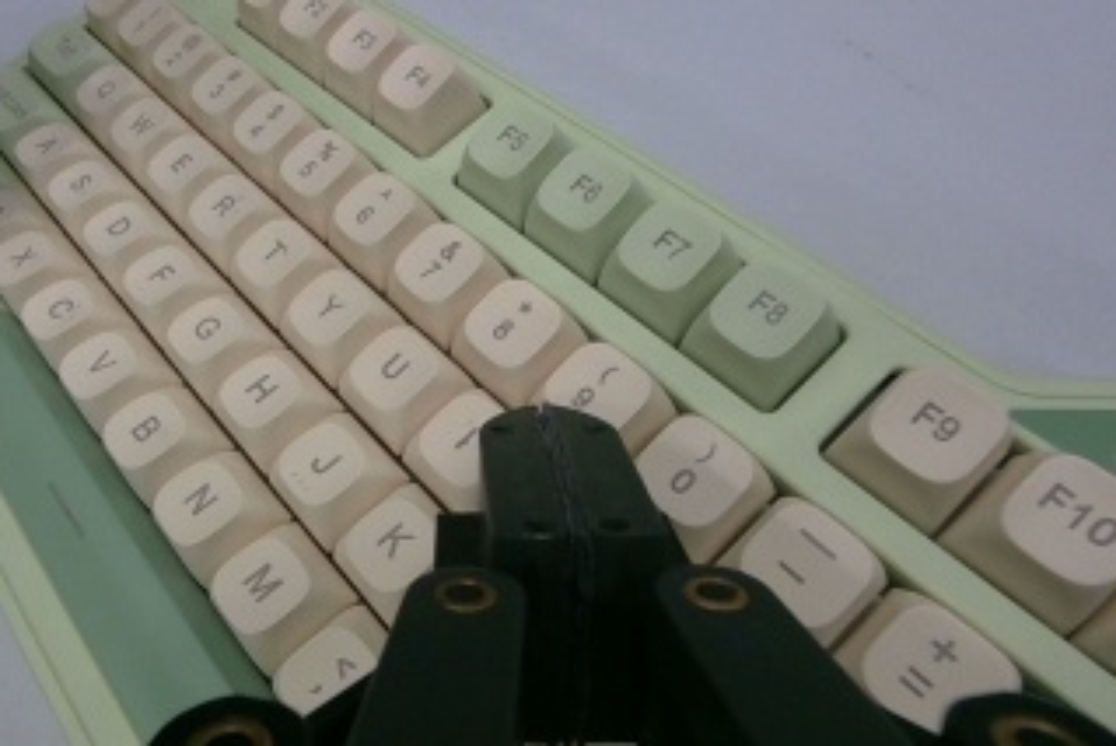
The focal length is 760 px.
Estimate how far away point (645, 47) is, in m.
0.207
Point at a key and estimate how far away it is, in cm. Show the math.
Location: (1054, 534)
Endpoints: (1004, 588), (1107, 474)
Apparent size = sqrt((1107 - 1004)**2 + (588 - 474)**2) = 154 px
True size ~ 1.9 cm
Depth = focal length * true size / apparent size = 760 * 1.9 / 154 = 9.4 cm
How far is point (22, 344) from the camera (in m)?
0.152
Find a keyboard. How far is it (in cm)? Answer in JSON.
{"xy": [271, 246], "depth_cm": 14.7}
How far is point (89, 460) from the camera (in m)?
0.133
